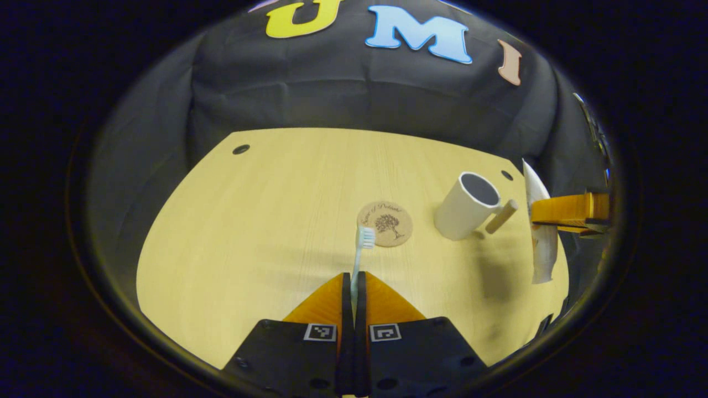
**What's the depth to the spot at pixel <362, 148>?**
Roughly 47.4 centimetres.

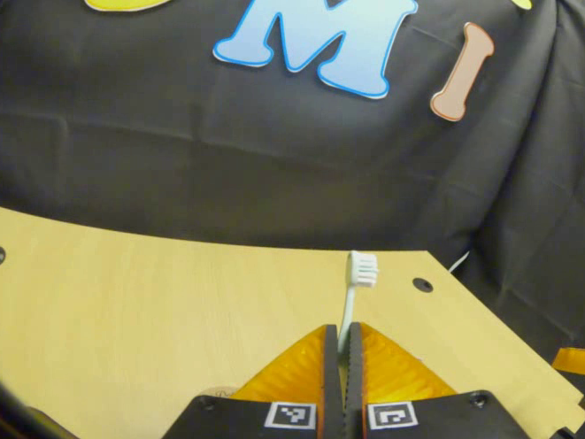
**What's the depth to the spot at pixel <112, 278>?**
Roughly 38.9 centimetres.

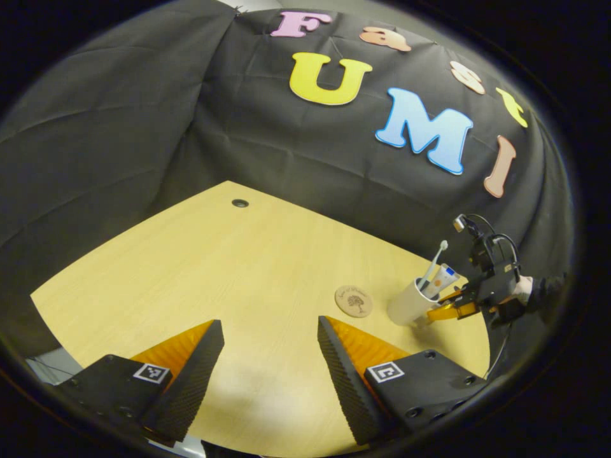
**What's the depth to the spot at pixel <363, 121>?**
Roughly 73.4 centimetres.

